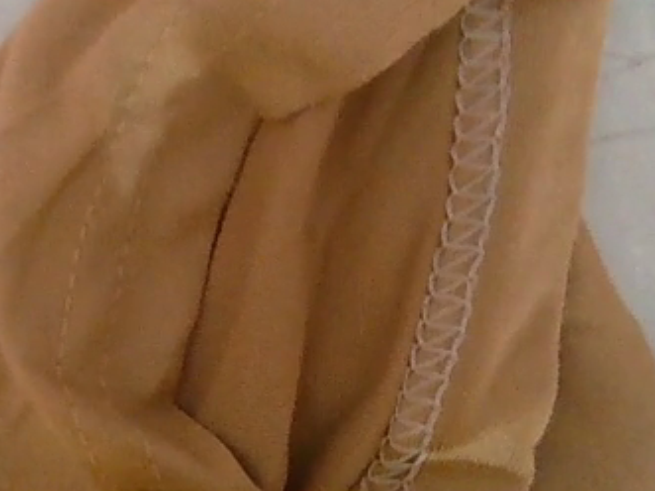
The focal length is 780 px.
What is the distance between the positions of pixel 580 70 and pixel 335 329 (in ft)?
0.130

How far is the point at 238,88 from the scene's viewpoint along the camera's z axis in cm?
8.4

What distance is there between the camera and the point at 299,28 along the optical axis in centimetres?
7.9

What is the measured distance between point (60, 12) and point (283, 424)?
5.2 cm

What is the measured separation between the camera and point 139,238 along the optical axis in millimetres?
85

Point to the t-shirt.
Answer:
(181, 262)

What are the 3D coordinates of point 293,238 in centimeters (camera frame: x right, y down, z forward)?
(-0.4, -0.1, 8.8)

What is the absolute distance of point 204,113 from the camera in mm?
84

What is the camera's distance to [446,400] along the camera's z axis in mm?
89

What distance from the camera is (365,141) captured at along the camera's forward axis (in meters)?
0.091

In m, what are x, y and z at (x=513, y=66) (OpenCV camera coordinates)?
(0.020, -0.020, 0.090)

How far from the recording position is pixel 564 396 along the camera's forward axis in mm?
95

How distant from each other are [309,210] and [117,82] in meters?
0.026

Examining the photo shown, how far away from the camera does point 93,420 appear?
84 millimetres

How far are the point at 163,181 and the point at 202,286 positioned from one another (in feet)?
0.044
